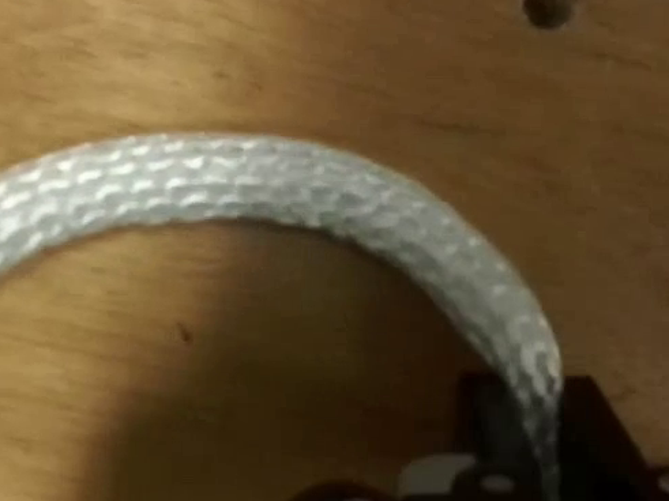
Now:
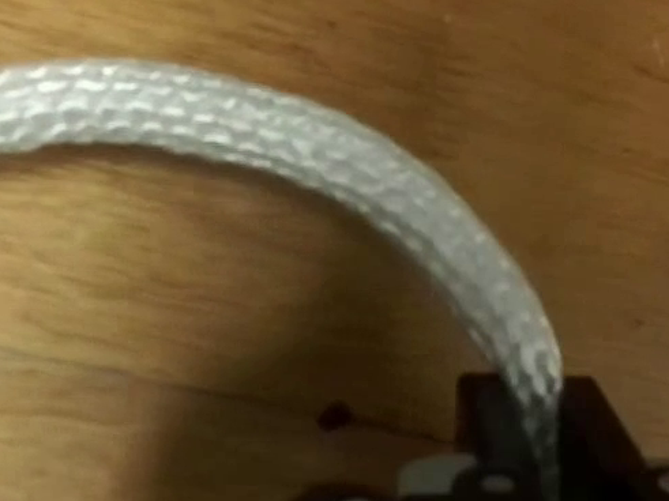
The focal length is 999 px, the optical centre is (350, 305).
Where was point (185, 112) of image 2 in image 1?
moved
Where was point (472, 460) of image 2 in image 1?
on the gripper
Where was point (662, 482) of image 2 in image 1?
on the gripper
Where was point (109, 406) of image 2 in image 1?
out of view
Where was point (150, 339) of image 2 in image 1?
out of view
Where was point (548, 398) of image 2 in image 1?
on the gripper
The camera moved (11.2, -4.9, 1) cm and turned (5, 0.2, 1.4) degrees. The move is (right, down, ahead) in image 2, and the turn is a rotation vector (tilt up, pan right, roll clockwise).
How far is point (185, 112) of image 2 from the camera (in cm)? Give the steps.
Same point in image 1: it moved, so can't triangulate
Estimated depth: about 16.2 cm
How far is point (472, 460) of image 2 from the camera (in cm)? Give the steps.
Same point in image 1: it moves with the camera, so can't triangulate
Estimated depth: about 14.2 cm
